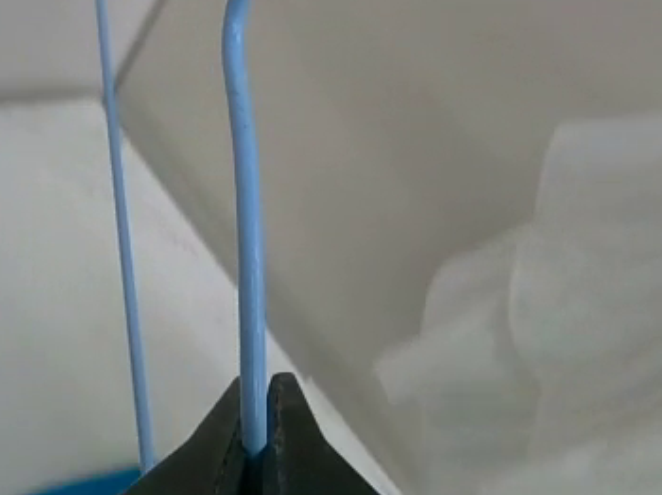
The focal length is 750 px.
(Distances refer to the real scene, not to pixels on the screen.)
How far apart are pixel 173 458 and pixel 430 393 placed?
31.4cm

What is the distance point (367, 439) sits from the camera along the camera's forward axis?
757 millimetres

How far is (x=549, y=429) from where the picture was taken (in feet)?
1.14

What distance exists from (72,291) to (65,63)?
264 millimetres

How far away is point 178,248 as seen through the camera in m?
0.76

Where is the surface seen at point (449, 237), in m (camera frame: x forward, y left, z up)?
(0.676, -0.105, 0.009)

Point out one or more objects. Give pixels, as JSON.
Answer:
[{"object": "thin pale-blue wire clothes hanger", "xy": [243, 214]}]

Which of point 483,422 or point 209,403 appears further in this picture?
point 209,403

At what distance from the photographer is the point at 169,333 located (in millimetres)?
683

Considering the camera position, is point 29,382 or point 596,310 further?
point 29,382

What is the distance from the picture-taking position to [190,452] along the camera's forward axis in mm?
100

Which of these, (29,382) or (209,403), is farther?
(209,403)

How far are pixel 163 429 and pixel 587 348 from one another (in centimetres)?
38.9

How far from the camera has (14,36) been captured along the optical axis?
2.284 ft

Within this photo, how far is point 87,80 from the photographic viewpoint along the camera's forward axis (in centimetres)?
81.9

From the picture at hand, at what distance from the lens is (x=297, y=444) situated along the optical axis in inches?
4.01

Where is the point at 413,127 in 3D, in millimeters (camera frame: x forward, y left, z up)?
(672, -72, 105)

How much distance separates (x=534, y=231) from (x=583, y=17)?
0.26m
